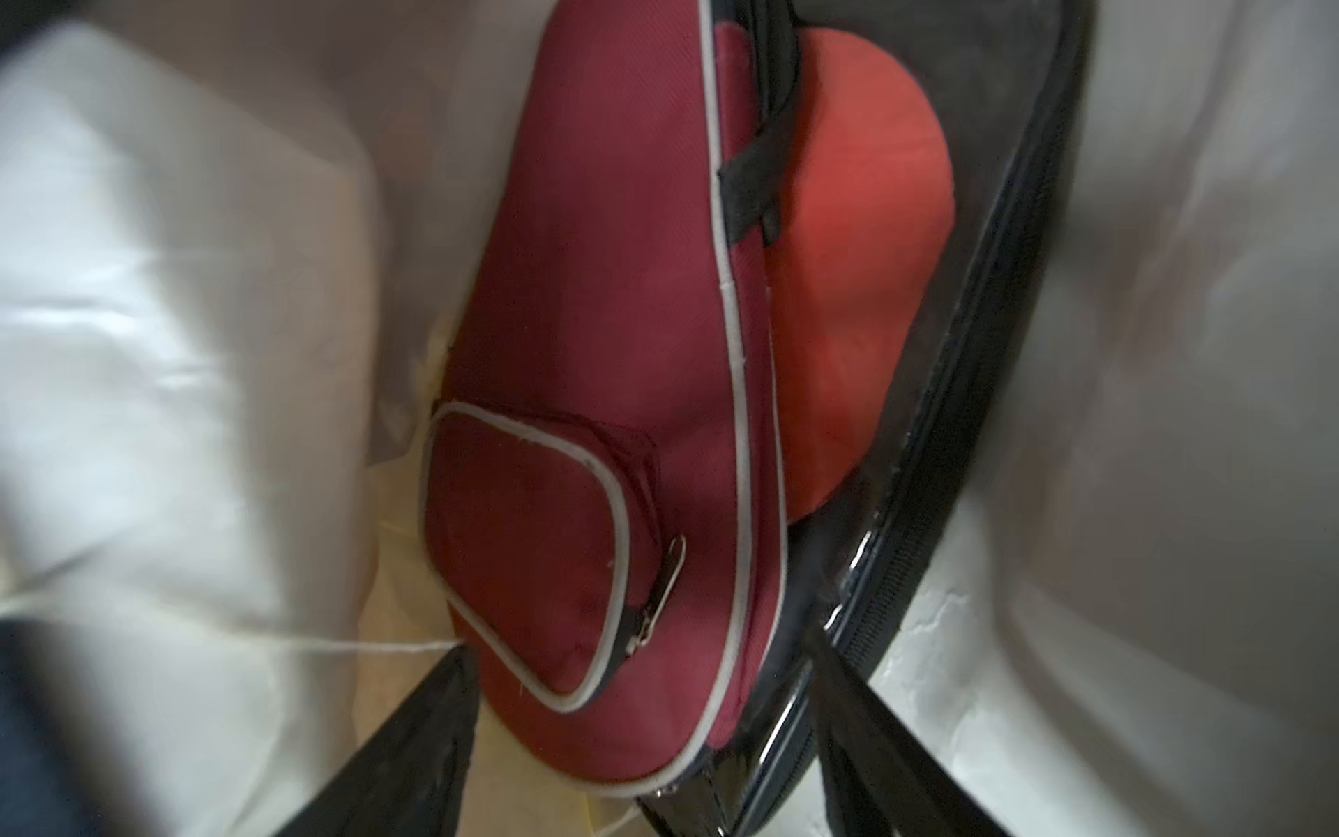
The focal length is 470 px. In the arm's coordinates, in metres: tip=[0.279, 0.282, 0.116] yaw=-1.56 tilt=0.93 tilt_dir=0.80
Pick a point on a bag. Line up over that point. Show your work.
Bag: at (607, 515)
Where the gripper would land: (655, 679)
Error right in the picture ≈ -0.047 m
Error up in the picture ≈ 0.028 m
Picture right, in the arm's axes = (cos(yaw), sin(yaw)) = (cos(-1.56), sin(-1.56)) = (0.011, -1.000)
Picture up, in the arm's axes = (-sin(yaw), cos(yaw)) = (1.000, 0.011)
Move = error right × picture right + error up × picture up = -0.047 × (0.011, -1.000) + 0.028 × (1.000, 0.011) = (0.027, 0.047) m
New position = tip + move = (0.279, 0.282) + (0.027, 0.047) = (0.306, 0.329) m
Distance to move = √(0.027² + 0.047²) = 0.054 m
Lined up already (within 0.02 m)? 0.054 ≥ 0.02, so no
